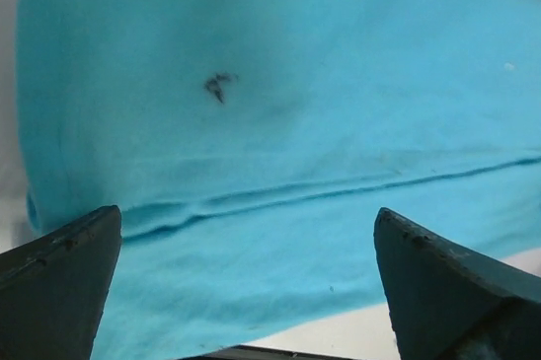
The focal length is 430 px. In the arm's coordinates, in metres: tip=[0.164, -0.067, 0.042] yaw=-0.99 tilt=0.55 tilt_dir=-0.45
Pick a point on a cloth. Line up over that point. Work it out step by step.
Cloth: at (279, 82)
Going straight down, the gripper lands at: (209, 165)
Error right in the image ~ 0.032 m
Error up in the image ~ 0.029 m
Image right, in the arm's axes = (cos(yaw), sin(yaw)) = (cos(-0.99), sin(-0.99)) = (0.549, -0.836)
Image up, in the arm's axes = (-sin(yaw), cos(yaw)) = (0.836, 0.549)
Move = error right * image right + error up * image up = 0.032 * (0.549, -0.836) + 0.029 * (0.836, 0.549) = (0.042, -0.011) m
New position = tip + move = (0.164, -0.067) + (0.042, -0.011) = (0.206, -0.078) m
Distance to move = sqrt(0.042**2 + (-0.011)**2) = 0.043 m
Already lined up (within 0.02 m)? 0.043 >= 0.02, so no
